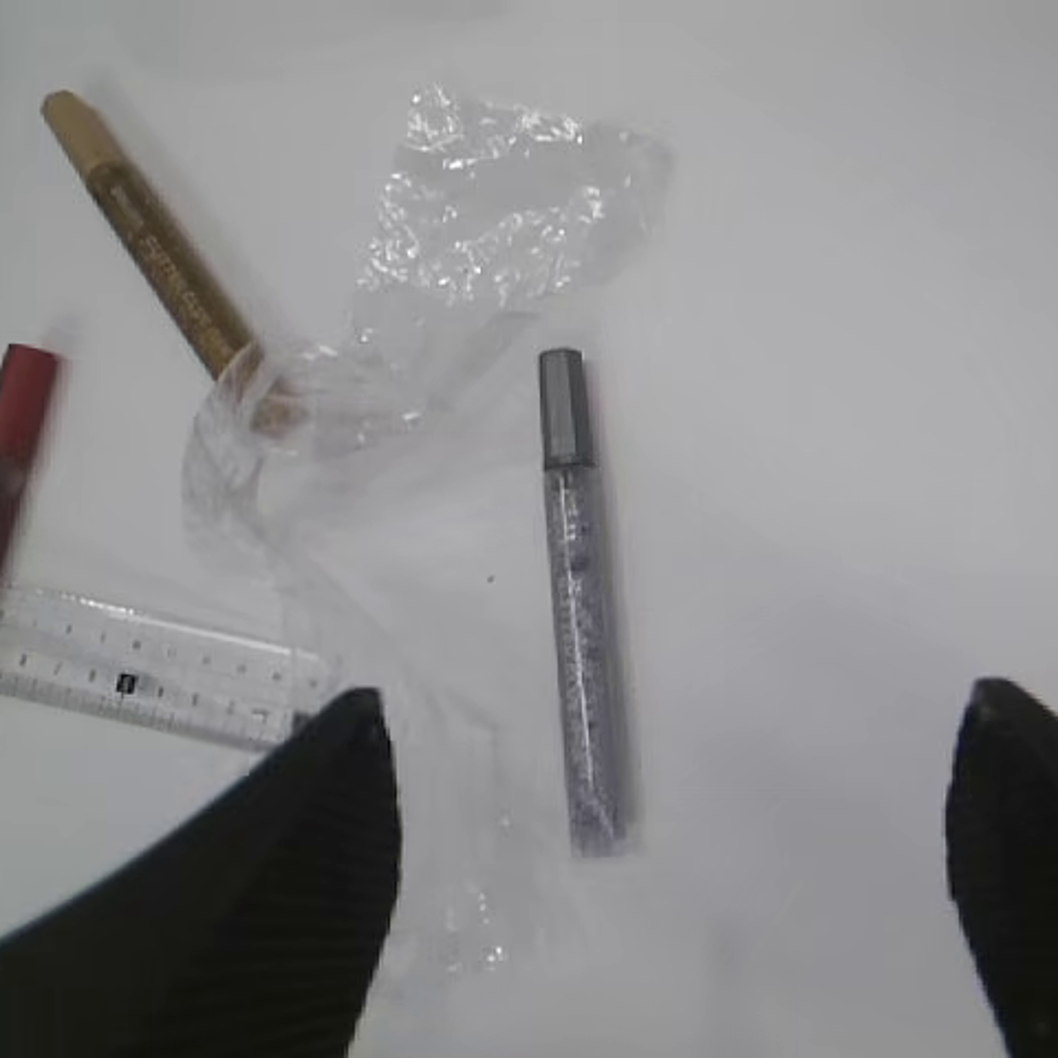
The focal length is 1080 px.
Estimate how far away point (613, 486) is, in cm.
29.1
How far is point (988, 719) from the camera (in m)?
0.106
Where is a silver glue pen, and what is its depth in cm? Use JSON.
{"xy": [578, 607], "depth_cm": 27.4}
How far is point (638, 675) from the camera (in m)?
0.281
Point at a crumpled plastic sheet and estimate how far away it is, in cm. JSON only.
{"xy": [441, 265], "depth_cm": 31.0}
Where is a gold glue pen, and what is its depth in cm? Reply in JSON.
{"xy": [155, 232], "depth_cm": 31.3}
